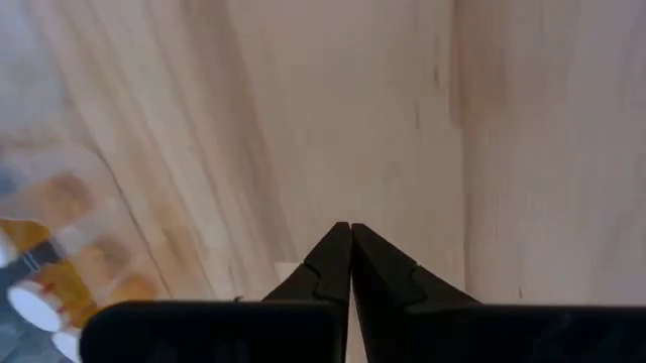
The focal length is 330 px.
- does pixel (20, 125) exceed 10 centimetres in distance from the camera
Reply YES or NO.
- YES.
- Say which is more distant from the camera: pixel (502, 15) or pixel (490, 196).
- Pixel (490, 196).
- Which is nearest the camera out of pixel (493, 193) and pixel (399, 230)?
- Pixel (493, 193).
- Camera distance of pixel (157, 98)?
- Roughly 20.6 centimetres.
- Tell me the distance from the viewpoint to pixel (90, 22).
- Roughly 19.6 centimetres.
- I'd like to know the distance between pixel (20, 125) and pixel (502, 15).
- Roughly 33.5 centimetres.
